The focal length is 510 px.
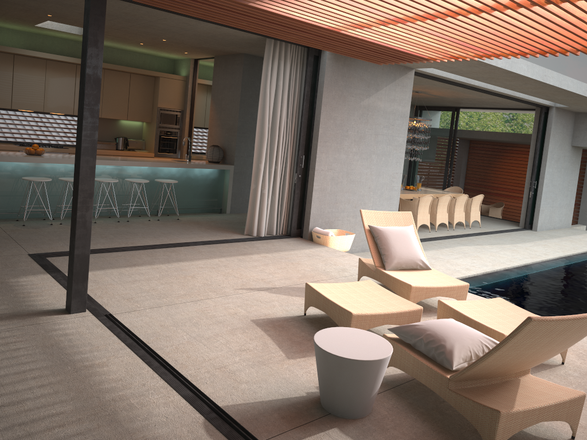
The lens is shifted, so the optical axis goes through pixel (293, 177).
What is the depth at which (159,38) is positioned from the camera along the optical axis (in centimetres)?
850

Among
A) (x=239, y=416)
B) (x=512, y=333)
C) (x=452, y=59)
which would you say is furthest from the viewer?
(x=452, y=59)

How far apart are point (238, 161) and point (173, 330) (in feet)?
18.7

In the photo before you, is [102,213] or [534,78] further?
[534,78]

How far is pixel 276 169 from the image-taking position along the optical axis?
7706 mm

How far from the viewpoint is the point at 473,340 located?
3174mm

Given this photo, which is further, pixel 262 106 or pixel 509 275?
pixel 509 275

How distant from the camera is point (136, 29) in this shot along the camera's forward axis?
7842mm

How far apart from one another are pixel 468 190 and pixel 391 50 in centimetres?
1449

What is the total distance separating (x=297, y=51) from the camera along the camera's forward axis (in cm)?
776

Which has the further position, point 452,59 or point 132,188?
point 132,188

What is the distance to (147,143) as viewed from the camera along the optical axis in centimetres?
1071

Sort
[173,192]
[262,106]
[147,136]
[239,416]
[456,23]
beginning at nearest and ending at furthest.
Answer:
1. [239,416]
2. [456,23]
3. [262,106]
4. [173,192]
5. [147,136]

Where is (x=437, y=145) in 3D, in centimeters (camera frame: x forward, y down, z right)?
(1649, -103, 467)

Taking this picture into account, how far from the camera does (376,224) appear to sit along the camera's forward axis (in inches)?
225

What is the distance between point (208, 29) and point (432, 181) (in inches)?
441

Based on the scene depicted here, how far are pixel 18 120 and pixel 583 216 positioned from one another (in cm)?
1615

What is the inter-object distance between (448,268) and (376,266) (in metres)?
3.28

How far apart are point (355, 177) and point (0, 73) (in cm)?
632

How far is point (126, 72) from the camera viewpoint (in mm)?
10133

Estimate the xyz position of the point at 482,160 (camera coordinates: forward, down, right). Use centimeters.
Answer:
(1926, -64, 718)

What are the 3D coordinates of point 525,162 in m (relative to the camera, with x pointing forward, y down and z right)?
(18.02, -0.52, 8.25)

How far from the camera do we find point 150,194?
8515mm
